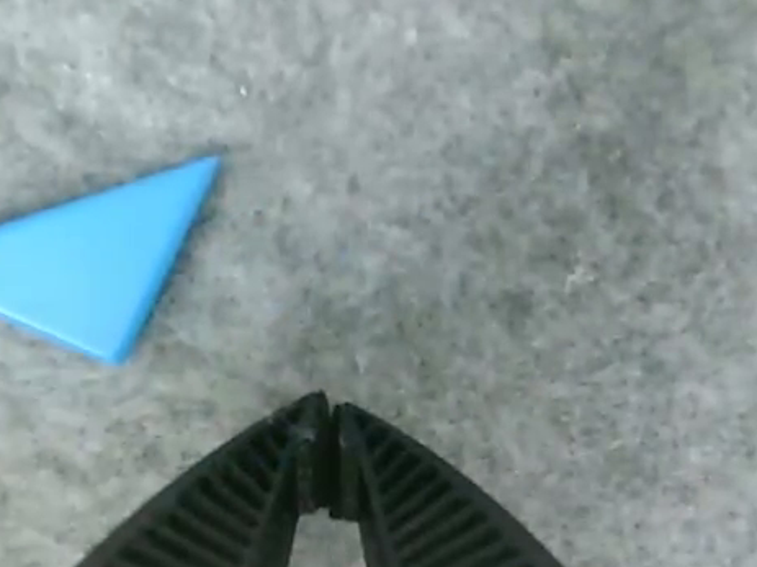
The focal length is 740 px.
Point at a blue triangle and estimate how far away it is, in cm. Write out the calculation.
Pixel: (71, 262)
Edges: (52, 207), (103, 362)
Span in the image = √((103 - 52)² + (362 - 207)²) = 163 px
True span ≈ 2.3 cm
Depth = focal length · true span / span in the image = 740 · 2.3 / 163 = 10.4 cm
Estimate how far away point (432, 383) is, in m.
0.12
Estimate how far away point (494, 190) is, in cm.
11.9
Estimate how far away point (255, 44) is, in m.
0.11
